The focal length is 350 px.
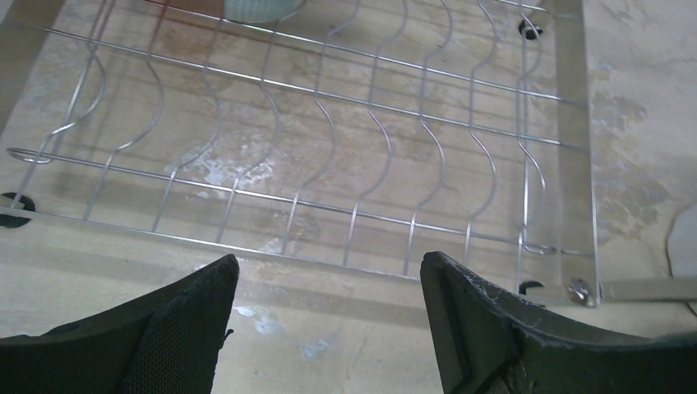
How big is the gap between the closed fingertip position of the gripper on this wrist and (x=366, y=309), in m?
0.124

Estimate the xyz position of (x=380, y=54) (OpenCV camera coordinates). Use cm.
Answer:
(2.5, -13.2, 31.8)

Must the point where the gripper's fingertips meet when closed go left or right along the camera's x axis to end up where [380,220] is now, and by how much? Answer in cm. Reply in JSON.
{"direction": "right", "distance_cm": 2.8}

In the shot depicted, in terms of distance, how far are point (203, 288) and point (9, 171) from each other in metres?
0.242

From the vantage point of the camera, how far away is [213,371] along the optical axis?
11.9 centimetres

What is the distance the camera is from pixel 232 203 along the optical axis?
0.263 m

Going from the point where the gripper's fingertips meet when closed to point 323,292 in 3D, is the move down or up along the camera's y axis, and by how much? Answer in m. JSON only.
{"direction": "down", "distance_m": 0.042}

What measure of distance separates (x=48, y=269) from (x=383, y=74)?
0.291m

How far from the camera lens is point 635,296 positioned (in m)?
0.294

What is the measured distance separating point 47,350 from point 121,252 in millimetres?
219

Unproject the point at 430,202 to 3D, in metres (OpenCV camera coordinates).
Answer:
(0.062, 0.002, 0.288)

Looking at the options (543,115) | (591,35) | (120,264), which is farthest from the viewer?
(591,35)

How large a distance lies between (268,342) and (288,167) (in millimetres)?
129

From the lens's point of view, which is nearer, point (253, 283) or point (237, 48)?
point (253, 283)

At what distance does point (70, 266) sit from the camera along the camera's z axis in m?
0.236

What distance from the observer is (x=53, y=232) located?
0.240m

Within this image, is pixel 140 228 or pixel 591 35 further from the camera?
pixel 591 35

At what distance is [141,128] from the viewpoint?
0.268 m

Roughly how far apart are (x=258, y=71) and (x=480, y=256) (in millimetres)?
237

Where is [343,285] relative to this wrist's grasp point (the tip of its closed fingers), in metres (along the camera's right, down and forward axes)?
(0.001, 0.038, 0.112)

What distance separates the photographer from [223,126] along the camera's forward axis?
0.911 ft

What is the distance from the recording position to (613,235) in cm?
30.6

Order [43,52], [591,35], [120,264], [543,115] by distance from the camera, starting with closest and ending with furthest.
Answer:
[120,264] → [43,52] → [543,115] → [591,35]

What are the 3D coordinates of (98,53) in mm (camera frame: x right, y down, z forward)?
(-204, -117, 278)

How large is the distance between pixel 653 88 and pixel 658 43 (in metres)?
0.061

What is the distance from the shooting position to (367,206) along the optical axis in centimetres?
27.9

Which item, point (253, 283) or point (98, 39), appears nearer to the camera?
point (253, 283)
